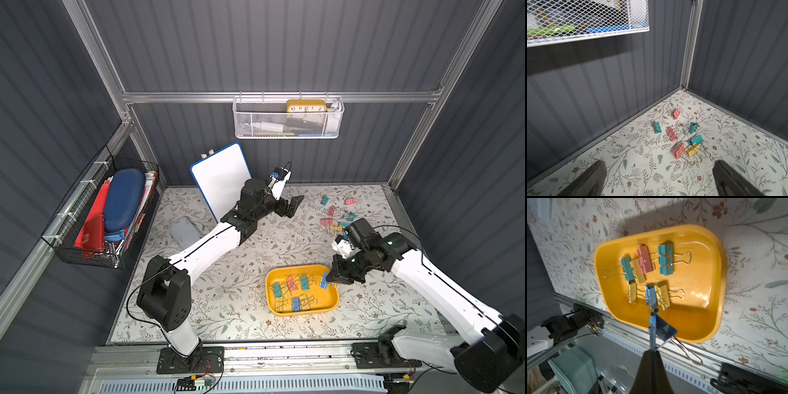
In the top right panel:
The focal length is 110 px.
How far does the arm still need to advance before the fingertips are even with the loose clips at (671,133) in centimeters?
28.7

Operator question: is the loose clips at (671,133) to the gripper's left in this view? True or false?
False

